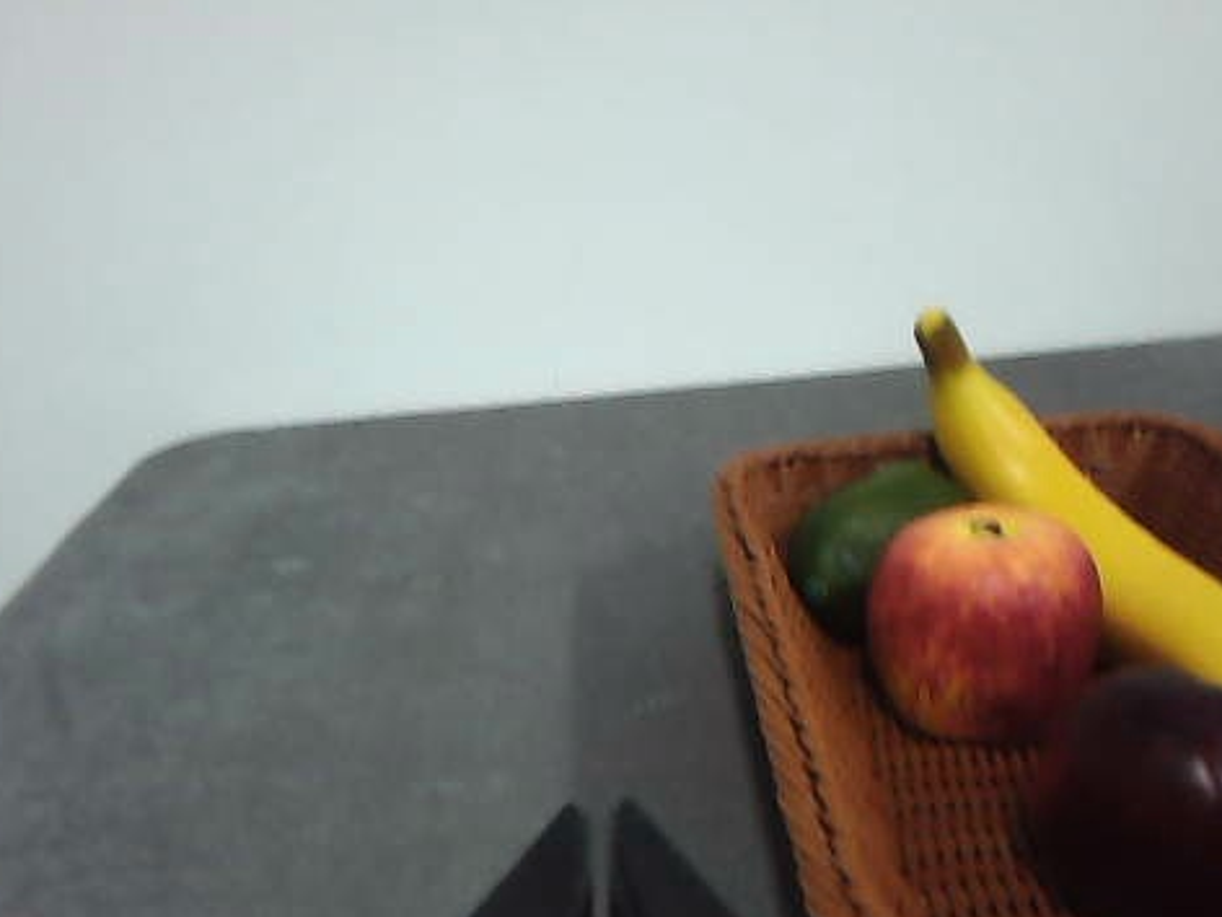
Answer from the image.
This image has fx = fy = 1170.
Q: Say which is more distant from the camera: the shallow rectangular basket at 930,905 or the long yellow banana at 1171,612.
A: long yellow banana
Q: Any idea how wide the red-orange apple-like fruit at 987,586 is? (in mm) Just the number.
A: 67
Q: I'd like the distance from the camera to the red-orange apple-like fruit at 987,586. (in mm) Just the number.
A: 340
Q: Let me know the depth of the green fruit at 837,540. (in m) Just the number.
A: 0.412
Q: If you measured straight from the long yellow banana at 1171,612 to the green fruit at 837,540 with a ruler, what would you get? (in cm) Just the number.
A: 10.7
